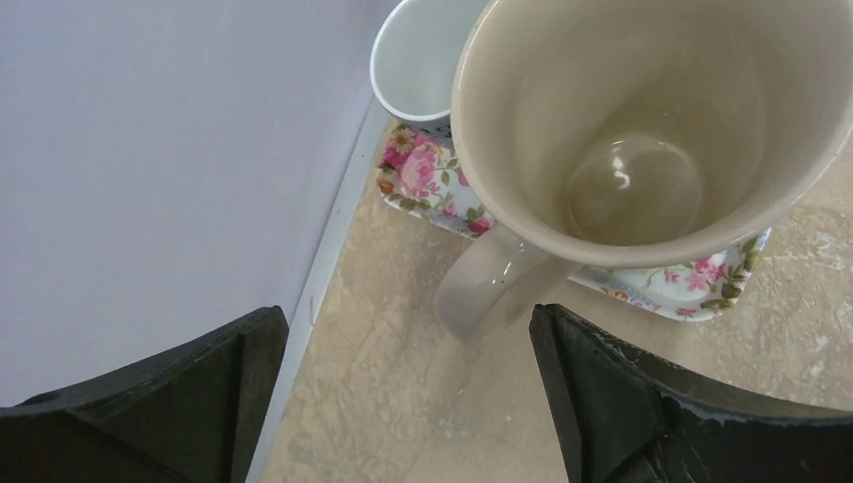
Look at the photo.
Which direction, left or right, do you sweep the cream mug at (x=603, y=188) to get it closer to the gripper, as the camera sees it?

left

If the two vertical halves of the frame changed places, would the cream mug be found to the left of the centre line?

yes

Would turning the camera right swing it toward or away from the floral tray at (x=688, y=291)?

toward

